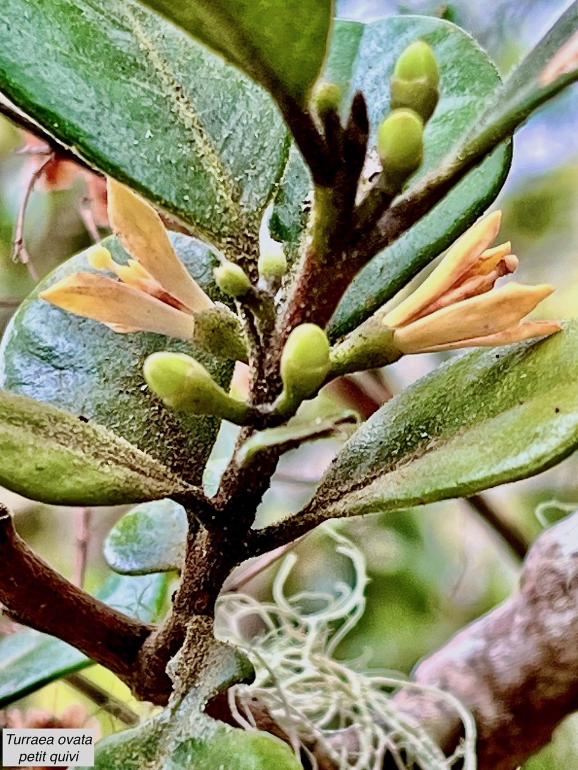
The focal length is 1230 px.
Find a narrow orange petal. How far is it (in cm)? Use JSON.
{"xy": [472, 317], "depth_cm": 10.4}
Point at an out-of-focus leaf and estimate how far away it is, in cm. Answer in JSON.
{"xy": [442, 129], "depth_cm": 12.5}
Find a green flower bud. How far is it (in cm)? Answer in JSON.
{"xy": [189, 387], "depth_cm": 9.5}
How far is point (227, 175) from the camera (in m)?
0.109
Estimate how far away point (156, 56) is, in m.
0.110
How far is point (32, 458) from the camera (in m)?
0.094
